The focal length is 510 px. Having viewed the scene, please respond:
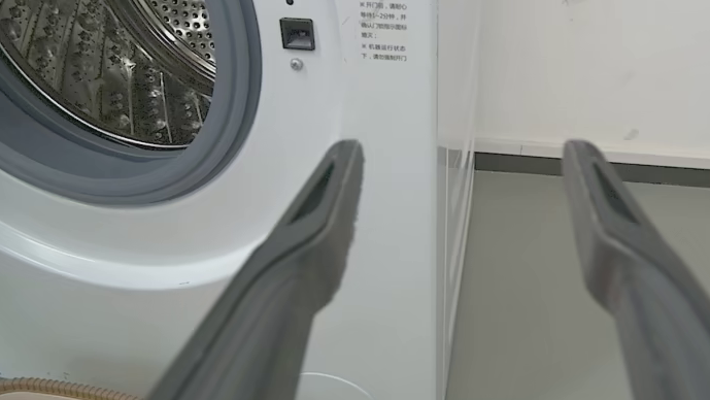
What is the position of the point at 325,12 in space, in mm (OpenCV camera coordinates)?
(-20, -123, 333)

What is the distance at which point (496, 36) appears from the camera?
856 mm

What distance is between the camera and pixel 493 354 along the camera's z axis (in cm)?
68.5

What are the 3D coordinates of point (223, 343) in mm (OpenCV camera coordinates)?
(-17, 19, 76)

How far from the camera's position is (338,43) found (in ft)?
1.086

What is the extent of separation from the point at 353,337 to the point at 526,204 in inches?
21.40

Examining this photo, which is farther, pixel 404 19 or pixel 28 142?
pixel 28 142

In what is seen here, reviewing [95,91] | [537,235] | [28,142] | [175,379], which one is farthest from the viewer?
[537,235]

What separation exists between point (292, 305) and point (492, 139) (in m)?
0.942

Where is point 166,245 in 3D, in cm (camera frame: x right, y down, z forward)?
(-16.9, 3.9, 51.6)

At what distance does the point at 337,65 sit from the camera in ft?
1.131

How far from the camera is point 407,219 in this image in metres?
0.394

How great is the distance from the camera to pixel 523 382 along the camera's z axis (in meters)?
0.643

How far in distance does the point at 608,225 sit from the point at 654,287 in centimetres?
1.4

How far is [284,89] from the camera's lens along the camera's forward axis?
0.380 metres

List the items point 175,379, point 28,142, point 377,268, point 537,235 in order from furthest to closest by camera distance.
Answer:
1. point 537,235
2. point 28,142
3. point 377,268
4. point 175,379

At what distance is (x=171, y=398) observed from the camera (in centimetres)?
7.0

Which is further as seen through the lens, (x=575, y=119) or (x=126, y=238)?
(x=575, y=119)

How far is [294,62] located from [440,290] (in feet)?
0.770

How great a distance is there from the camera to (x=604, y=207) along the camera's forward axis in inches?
3.40

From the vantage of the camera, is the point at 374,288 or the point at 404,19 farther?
the point at 374,288

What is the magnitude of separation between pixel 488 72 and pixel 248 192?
59.4 cm

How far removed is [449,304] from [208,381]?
0.523 m
